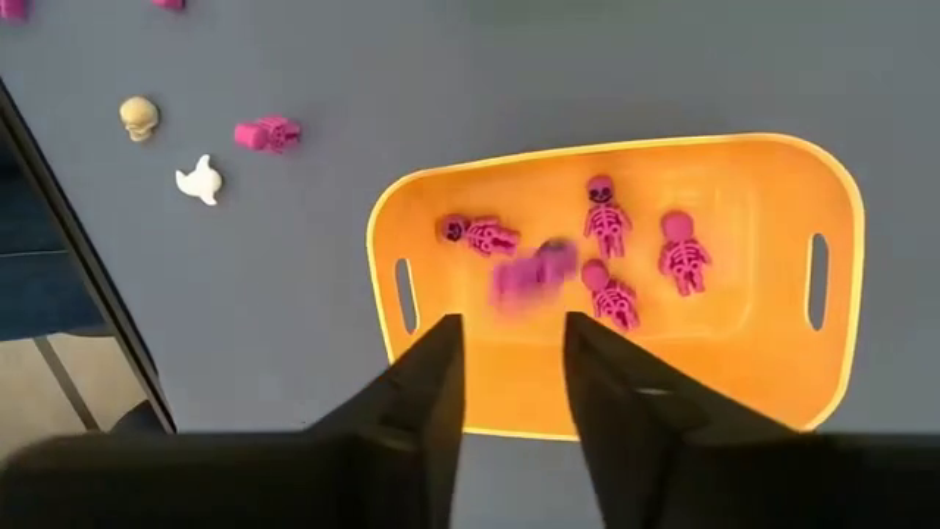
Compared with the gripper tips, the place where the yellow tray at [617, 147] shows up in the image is higher.
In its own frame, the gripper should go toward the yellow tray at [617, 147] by 40 mm to the right and 36 mm up.
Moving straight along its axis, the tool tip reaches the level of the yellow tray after 68 mm.
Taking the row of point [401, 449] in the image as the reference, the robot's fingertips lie above it.
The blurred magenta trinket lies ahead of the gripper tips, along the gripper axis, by 109 mm.
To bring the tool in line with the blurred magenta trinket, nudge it right.
